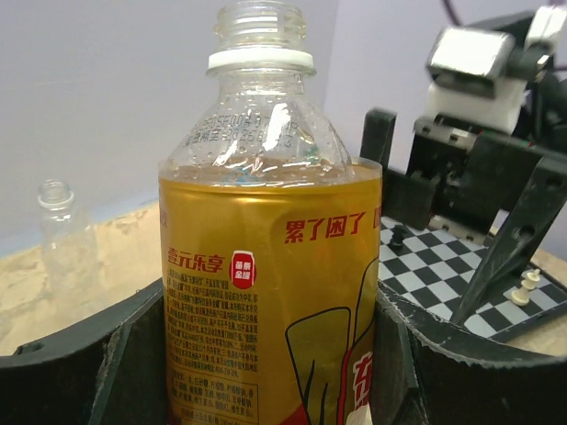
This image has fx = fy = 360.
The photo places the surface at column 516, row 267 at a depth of 23 centimetres.
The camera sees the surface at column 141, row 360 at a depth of 9 centimetres.
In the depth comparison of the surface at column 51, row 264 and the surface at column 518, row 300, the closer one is the surface at column 51, row 264.
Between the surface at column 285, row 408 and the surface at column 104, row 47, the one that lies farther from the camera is the surface at column 104, row 47.
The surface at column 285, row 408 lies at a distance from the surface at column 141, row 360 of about 4 centimetres.
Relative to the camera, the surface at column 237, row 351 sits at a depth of 9 centimetres.
